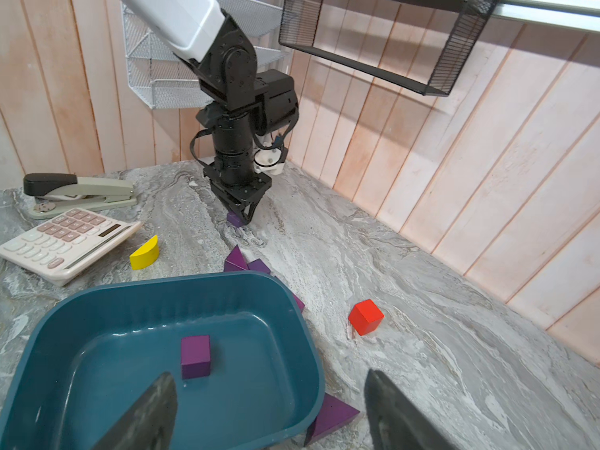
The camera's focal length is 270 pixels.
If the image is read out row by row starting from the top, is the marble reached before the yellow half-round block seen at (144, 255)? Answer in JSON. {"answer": "no"}
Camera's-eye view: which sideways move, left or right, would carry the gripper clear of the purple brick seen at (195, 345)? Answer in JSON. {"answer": "right"}
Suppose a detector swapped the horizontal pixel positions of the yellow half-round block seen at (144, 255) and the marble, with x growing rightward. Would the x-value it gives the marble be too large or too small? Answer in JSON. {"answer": "too small"}
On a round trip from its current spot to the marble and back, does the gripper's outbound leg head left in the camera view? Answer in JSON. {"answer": "no"}
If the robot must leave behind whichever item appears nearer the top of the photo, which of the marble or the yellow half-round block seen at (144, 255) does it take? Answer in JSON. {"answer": "the marble"}
